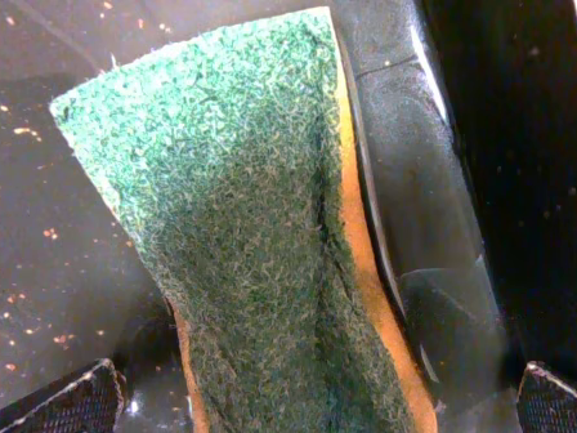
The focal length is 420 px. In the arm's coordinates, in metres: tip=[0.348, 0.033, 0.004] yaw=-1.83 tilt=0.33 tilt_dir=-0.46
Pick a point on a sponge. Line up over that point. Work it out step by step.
Sponge: pixel (208, 129)
Where the gripper would land: (315, 381)
Gap right in the image ≈ -0.022 m
Gap up in the image ≈ 0.055 m
Image right, in the arm's axes = (cos(yaw), sin(yaw)) = (cos(-1.83), sin(-1.83)) = (-0.256, -0.967)
Image up, in the arm's axes = (-sin(yaw), cos(yaw)) = (0.967, -0.256)
Move = gap right · image right + gap up · image up = -0.022 · (-0.256, -0.967) + 0.055 · (0.967, -0.256) = (0.059, 0.007) m
Target = tip + move = (0.348, 0.033) + (0.059, 0.007) = (0.407, 0.040) m
Length of the move = √(0.059² + 0.007²) = 0.059 m
Lined up already (within 0.02 m)? 0.059 ≥ 0.02, so no
